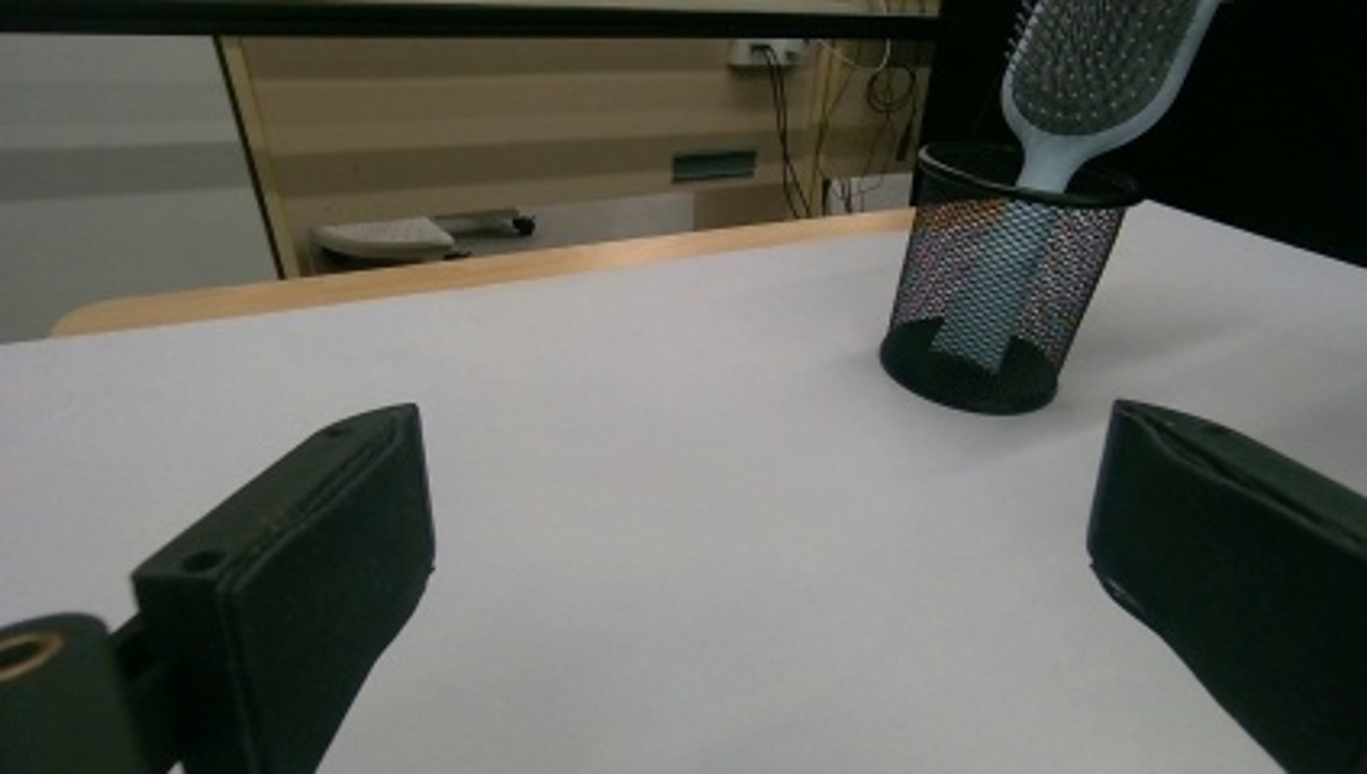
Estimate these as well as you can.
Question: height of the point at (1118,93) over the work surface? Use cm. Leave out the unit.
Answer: 12.6

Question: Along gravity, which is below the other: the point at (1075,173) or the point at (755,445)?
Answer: point at (755,445)

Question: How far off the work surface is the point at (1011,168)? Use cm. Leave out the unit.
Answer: 9.0

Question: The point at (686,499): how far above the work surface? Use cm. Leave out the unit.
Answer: 0.0

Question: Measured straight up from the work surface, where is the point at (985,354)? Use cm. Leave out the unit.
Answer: 2.6

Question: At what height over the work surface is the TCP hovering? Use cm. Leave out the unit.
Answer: 9.9

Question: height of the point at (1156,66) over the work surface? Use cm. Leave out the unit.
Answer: 13.7

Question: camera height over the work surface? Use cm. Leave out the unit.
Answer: 16.4

